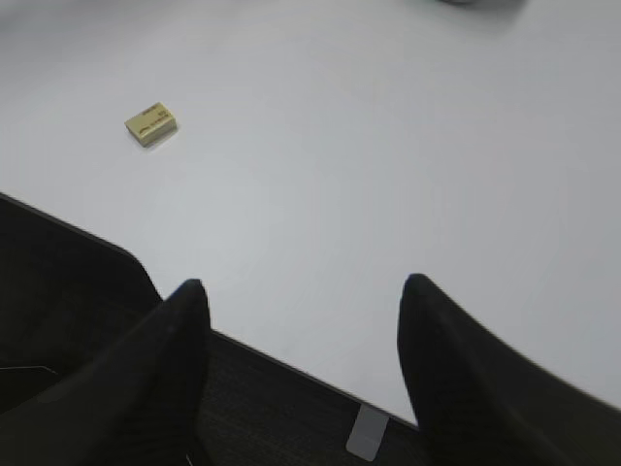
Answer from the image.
Depth-wise, along the approach, the eraser at (153, 123) lies in front of the fingers by 27 centimetres.
To reach the eraser at (153, 123), the hand has to go left.
